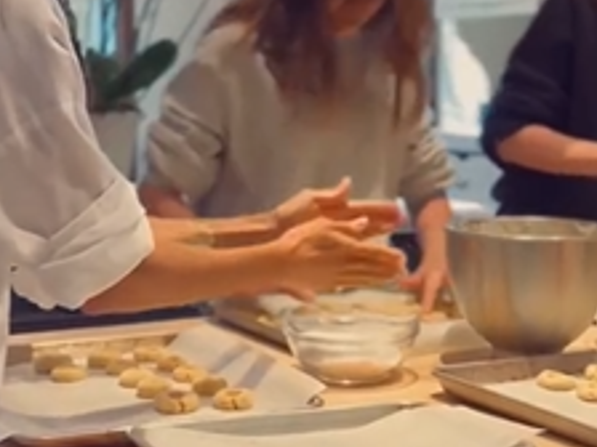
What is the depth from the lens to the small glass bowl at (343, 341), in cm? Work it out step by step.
Opposite edges: (283, 327), (418, 327)
Actual span across the line of sight ≈ 12.8 cm
Apparent span = 418 - 283 = 135 px
Focal length ≈ 1340 px
Distance = focal length · actual span / apparent span = 1340 · 12.8 / 135 = 127.1 cm
